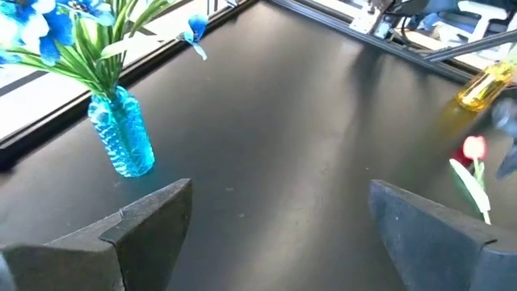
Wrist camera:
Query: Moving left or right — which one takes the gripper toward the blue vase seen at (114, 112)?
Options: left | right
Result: left
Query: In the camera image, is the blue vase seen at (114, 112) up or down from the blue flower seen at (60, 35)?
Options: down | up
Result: down
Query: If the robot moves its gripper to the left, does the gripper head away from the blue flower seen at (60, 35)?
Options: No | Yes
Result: No
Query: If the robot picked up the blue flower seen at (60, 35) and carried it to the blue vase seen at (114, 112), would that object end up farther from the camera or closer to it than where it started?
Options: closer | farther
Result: farther
